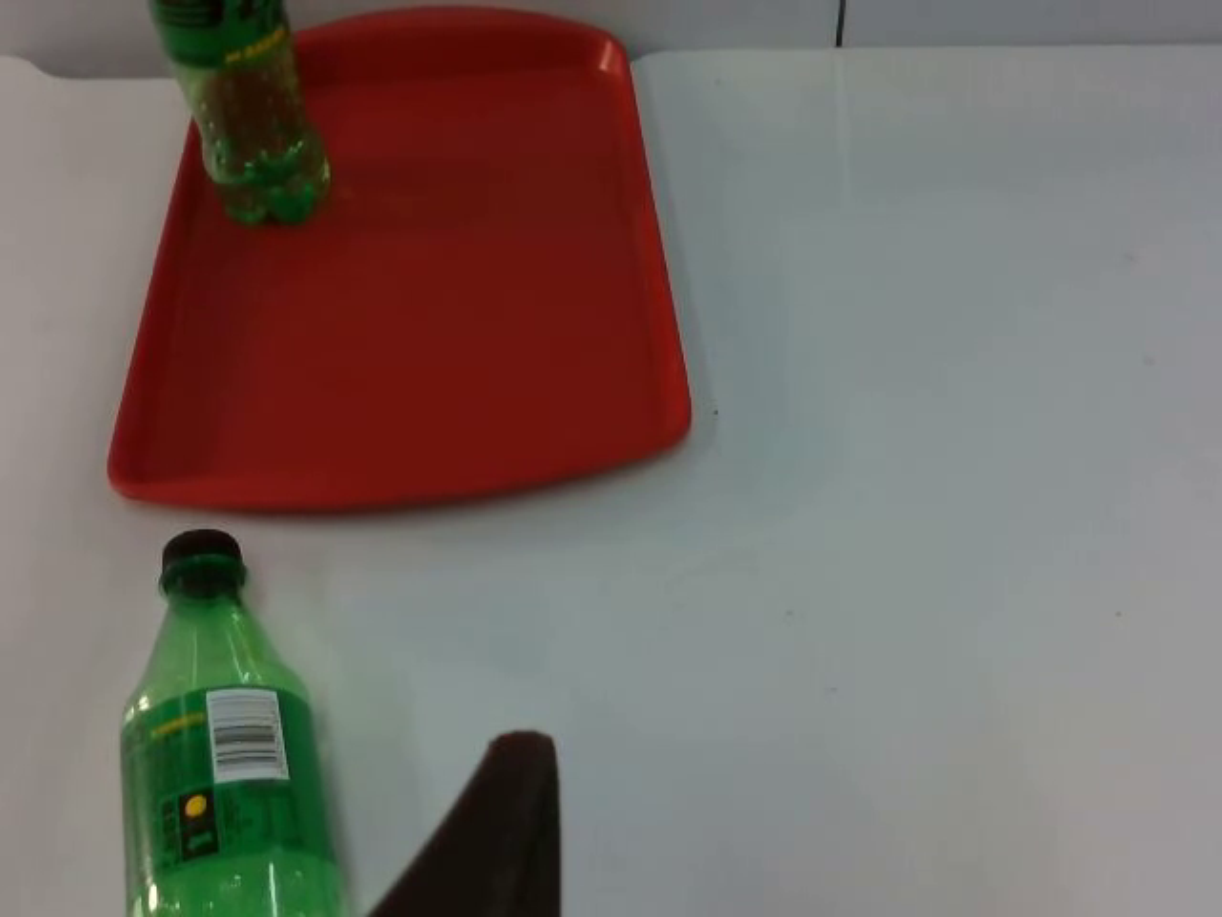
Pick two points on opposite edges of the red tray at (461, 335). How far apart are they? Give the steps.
Physical size: about 25.8 cm
Opposite edges: (151, 280), (657, 234)
Size in the image = sqrt((657 - 151)^2 + (280 - 234)^2) = 508 px
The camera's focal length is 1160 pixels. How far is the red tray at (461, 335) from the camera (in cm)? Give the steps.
Depth = focal length * physical size / size in the image = 1160 * 25.8 / 508 = 58.9 cm
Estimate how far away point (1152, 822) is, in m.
0.399
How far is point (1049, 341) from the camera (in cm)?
55.2
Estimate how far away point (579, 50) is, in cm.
71.9
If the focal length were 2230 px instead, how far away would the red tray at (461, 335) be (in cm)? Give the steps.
Depth = focal length * physical size / size in the image = 2230 * 25.8 / 508 = 113.3 cm
